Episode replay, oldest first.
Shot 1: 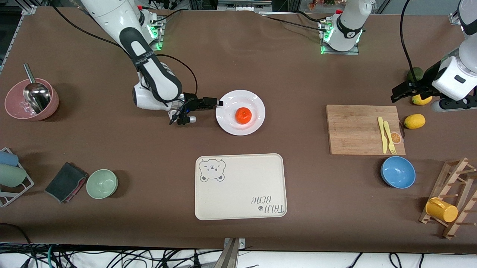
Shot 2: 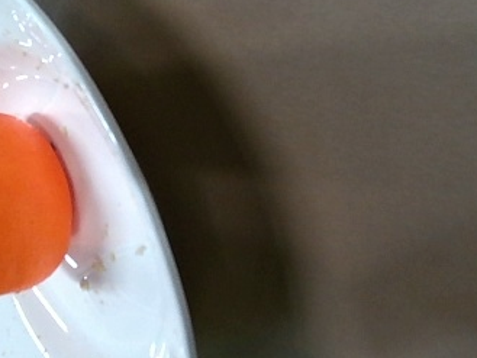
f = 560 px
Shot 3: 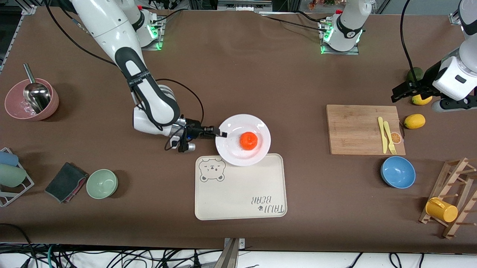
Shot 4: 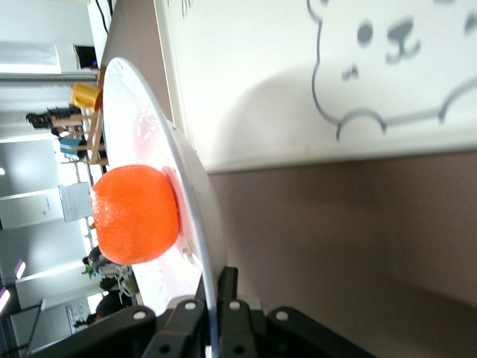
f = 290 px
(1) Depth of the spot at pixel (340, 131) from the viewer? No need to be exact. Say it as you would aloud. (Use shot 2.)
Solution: One hundred twenty-five millimetres
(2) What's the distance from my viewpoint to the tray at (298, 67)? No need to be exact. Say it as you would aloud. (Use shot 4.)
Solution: One hundred eighty-four millimetres
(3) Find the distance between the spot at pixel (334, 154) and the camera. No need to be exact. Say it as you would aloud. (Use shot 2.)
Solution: One hundred twenty-eight millimetres
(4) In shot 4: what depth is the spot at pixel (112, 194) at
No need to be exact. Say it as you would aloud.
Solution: One hundred seventy-four millimetres
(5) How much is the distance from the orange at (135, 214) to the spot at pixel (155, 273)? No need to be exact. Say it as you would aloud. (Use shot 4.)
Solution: Ninety-seven millimetres
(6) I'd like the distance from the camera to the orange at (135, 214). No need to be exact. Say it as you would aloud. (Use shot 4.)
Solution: One hundred seventy-six millimetres
